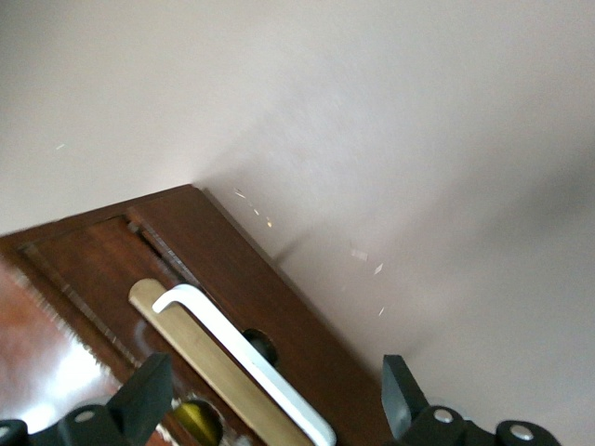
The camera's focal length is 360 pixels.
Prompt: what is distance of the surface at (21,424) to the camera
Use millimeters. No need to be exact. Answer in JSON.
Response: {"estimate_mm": 102}

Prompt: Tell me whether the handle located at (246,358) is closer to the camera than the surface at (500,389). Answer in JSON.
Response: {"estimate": true}

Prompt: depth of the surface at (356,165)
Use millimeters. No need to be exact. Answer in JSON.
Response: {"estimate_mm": 343}

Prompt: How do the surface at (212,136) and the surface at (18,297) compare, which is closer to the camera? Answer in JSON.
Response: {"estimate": "surface at (18,297)"}

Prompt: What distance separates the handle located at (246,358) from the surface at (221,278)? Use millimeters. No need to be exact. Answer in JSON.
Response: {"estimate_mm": 90}

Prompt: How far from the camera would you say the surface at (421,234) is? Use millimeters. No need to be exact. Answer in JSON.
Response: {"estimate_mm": 343}

